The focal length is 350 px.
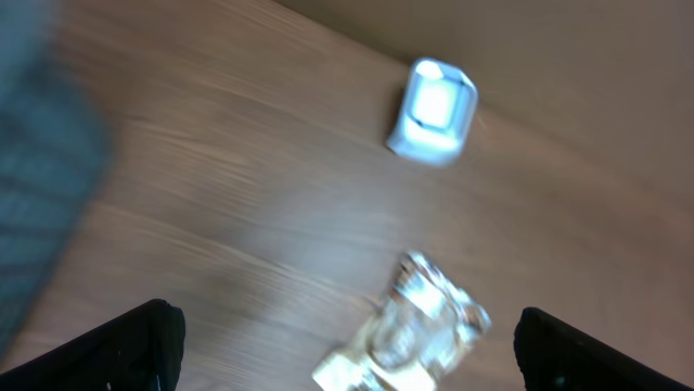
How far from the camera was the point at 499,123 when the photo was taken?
2.046ft

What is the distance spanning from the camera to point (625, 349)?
0.604 meters

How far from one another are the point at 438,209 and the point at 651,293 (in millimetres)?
451

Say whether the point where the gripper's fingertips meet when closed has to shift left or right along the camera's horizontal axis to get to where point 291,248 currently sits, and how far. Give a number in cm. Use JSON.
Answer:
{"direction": "left", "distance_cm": 7.9}

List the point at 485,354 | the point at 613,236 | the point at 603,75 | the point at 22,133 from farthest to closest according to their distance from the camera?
the point at 613,236, the point at 485,354, the point at 603,75, the point at 22,133

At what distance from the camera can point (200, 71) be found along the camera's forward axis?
50.4 cm

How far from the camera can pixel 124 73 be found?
476mm

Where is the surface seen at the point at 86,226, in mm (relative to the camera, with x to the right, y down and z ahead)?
(-324, 37, 431)

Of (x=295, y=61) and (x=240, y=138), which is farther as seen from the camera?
(x=295, y=61)

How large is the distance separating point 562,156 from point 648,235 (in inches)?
9.18

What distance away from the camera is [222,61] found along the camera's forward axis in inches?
20.27

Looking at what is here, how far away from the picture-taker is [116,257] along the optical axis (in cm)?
43.4

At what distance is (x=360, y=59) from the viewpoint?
575 mm

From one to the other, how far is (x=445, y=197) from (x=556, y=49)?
0.254 meters

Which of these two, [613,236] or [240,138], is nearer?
[240,138]

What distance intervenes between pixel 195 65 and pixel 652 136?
70.8cm

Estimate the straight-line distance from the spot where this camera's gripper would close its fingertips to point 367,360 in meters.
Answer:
0.439

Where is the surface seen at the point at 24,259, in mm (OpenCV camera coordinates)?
(-362, 70, 390)

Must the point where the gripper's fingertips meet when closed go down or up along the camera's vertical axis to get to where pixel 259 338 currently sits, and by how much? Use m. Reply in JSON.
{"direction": "down", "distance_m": 0.152}

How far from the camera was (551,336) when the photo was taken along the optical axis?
80mm

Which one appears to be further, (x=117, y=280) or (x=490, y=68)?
(x=490, y=68)

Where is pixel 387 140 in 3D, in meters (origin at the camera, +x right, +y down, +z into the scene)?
(0.062, -0.088, 0.557)

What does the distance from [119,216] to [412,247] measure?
402 millimetres

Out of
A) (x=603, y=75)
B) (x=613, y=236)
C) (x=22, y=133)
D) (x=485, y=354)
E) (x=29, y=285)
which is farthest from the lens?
(x=613, y=236)

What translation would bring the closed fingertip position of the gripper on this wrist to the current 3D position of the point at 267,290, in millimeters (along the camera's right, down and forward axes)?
(-108, 92, 378)

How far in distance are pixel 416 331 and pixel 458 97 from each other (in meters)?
0.346

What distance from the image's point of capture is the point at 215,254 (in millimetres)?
464
